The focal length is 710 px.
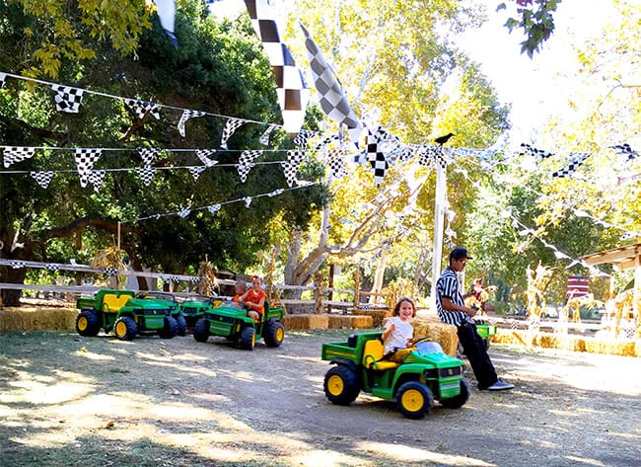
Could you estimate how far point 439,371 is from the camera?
21.3ft

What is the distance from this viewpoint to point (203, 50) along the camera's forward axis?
14.3 m

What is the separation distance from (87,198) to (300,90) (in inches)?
582

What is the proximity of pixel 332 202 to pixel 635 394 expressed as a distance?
696 inches

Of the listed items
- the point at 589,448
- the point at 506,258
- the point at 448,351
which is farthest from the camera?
the point at 506,258

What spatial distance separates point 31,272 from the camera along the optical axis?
105ft

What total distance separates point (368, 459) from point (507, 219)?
93.5 feet

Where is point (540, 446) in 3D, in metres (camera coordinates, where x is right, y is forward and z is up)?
(1.69, 5.44, -1.63)

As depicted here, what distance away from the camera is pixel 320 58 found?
6996mm

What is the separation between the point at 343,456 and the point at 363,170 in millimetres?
20974

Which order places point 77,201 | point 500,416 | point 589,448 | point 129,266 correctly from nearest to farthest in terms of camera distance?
point 589,448
point 500,416
point 77,201
point 129,266

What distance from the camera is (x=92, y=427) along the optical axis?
5035mm

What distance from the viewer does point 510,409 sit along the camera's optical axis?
281 inches

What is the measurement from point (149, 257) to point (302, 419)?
15.4 meters

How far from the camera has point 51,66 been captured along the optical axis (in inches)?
323

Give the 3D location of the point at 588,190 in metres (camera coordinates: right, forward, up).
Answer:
(6.62, 17.59, 1.07)

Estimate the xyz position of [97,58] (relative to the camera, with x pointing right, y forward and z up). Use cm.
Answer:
(-404, 1287, 316)

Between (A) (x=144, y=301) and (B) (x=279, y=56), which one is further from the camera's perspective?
(A) (x=144, y=301)

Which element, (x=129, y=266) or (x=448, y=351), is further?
(x=129, y=266)

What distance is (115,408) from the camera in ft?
18.9

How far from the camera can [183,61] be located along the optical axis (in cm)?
1387

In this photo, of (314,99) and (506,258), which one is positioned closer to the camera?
(314,99)

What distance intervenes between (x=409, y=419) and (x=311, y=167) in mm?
13111
